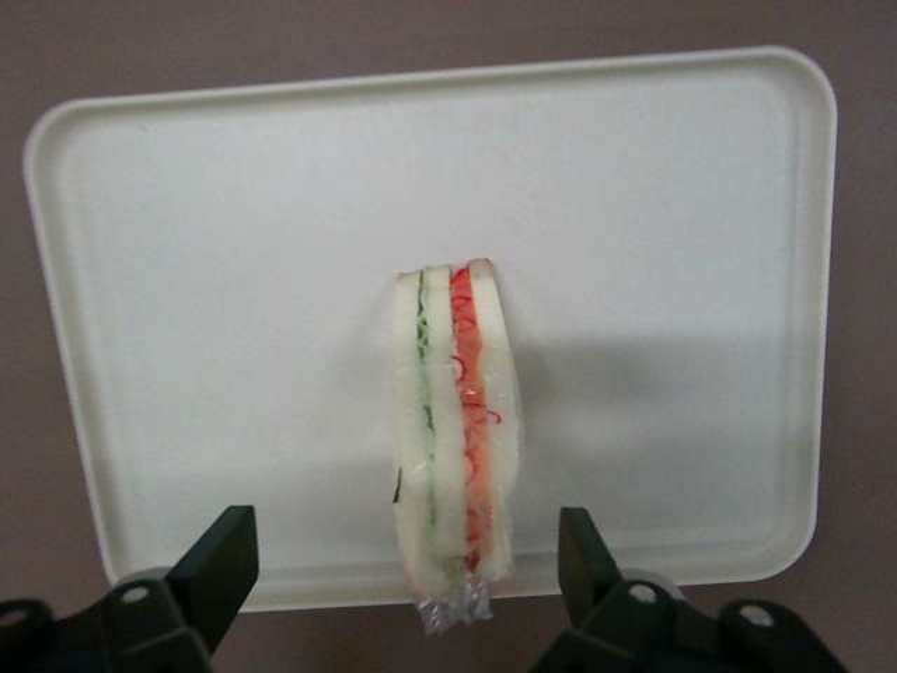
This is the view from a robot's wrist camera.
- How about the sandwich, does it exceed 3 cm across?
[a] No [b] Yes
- b
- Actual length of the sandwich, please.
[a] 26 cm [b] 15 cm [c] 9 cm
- b
